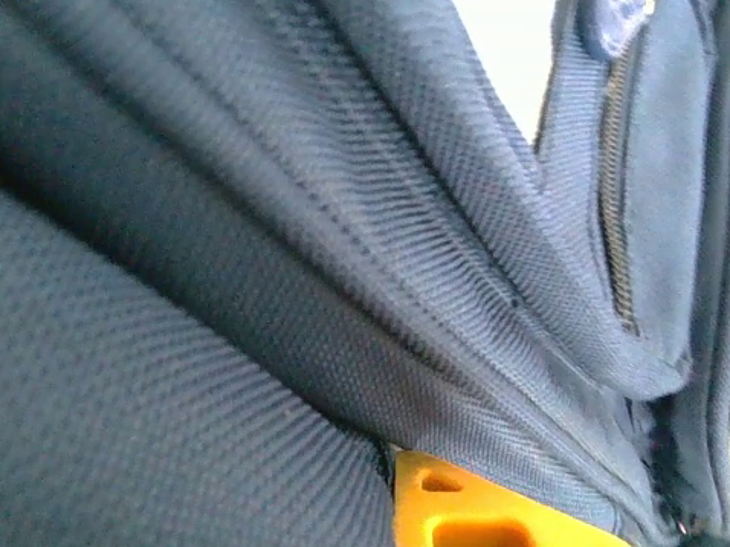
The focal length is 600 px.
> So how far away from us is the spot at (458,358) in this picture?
Approximately 86 mm
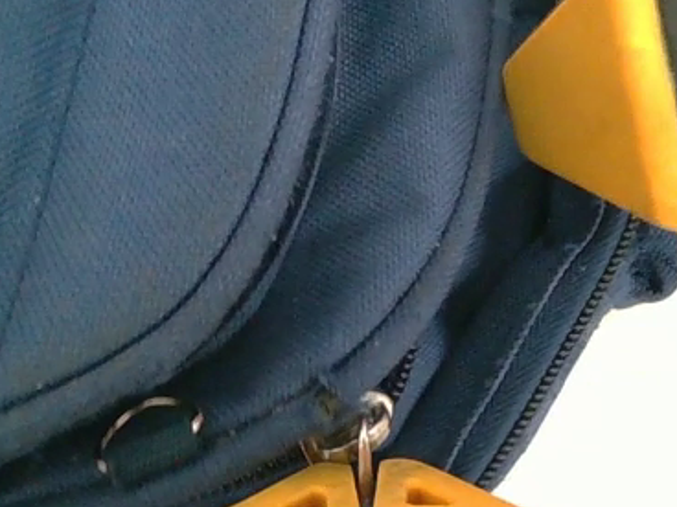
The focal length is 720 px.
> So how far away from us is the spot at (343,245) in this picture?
Approximately 108 mm
